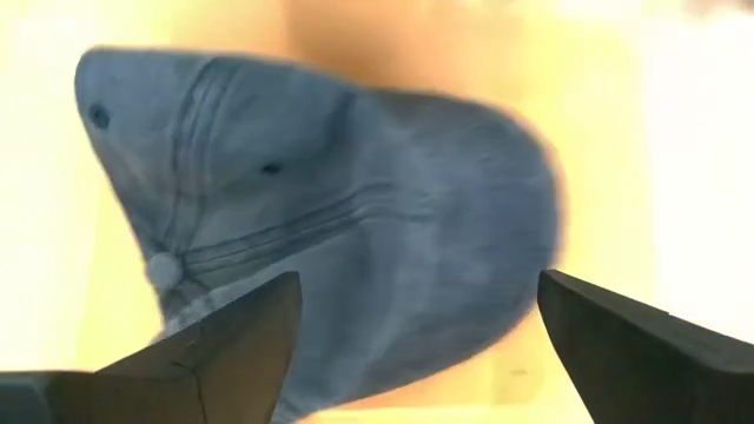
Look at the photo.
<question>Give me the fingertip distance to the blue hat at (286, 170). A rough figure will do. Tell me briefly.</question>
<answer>Estimated at 0.08 meters.</answer>
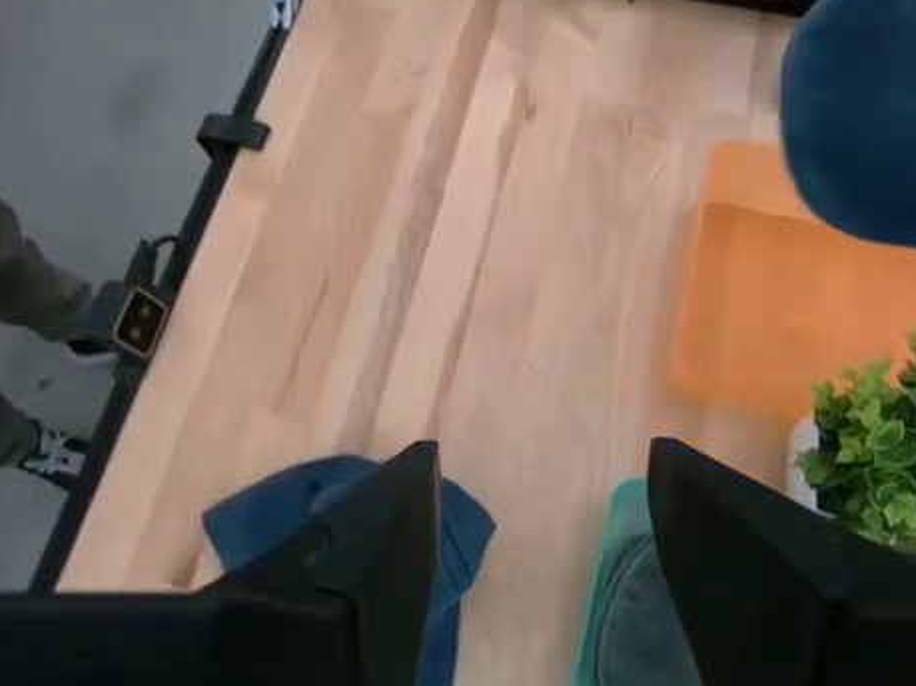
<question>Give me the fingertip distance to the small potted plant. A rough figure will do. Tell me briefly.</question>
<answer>Estimated at 0.30 meters.</answer>
